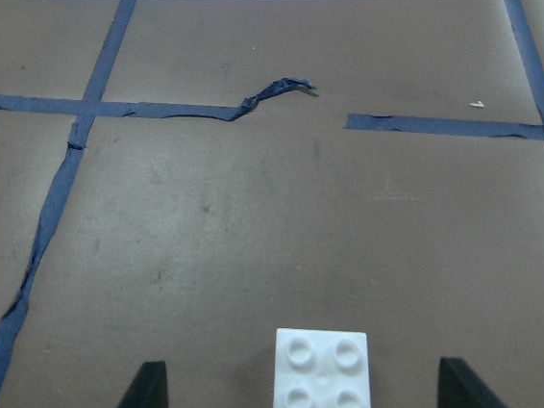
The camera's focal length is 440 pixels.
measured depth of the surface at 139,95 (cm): 24.1
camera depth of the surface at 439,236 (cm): 19.6
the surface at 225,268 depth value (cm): 18.9
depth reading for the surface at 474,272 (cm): 18.7
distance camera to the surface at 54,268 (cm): 19.0
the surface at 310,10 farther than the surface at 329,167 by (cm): 6.0
